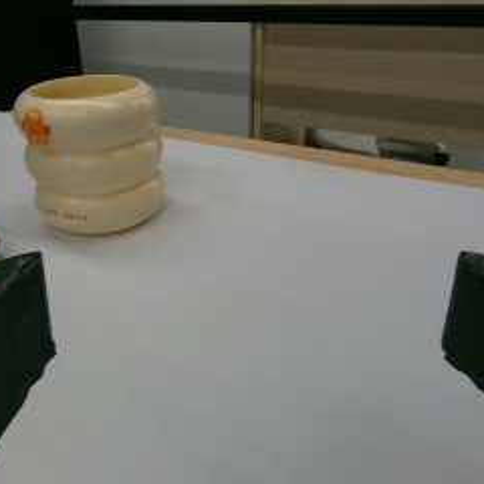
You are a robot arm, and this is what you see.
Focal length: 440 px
Is the 0.08 meters finger gap wide enough to fit the cup?
=> No.
Tell me: right or left, which way does the cup have to move to be centred across the width of the photo?
=> right
